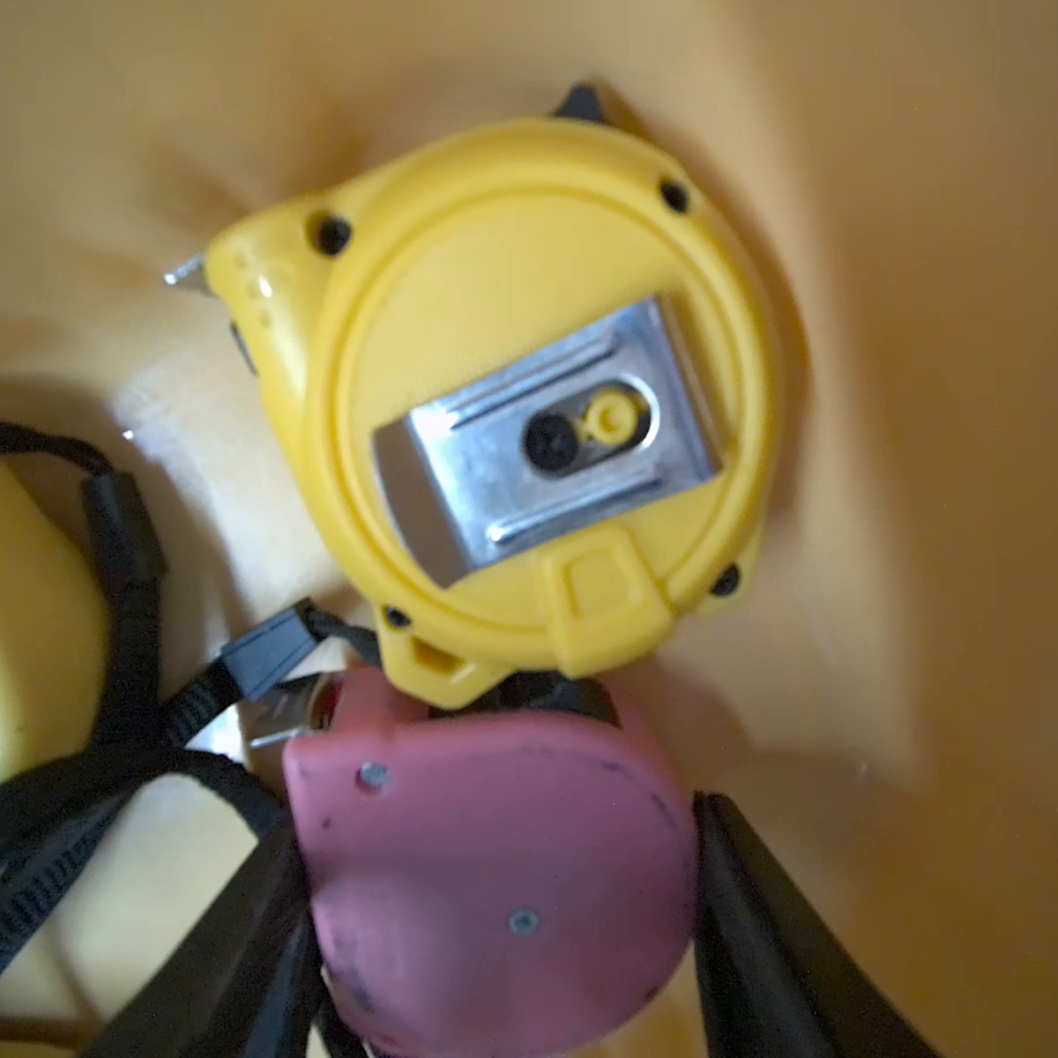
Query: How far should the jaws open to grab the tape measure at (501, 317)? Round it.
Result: 6 centimetres
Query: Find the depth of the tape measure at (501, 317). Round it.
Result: 7 centimetres
